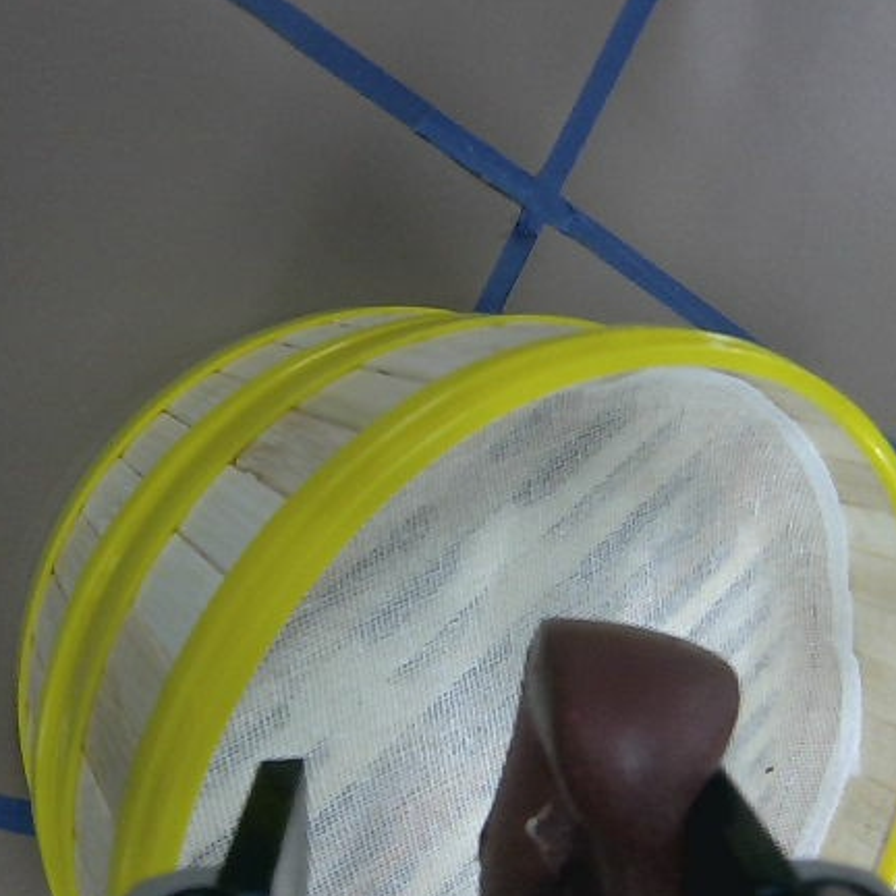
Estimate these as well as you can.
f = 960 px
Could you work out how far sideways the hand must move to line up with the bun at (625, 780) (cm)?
Right: 1.9 cm.
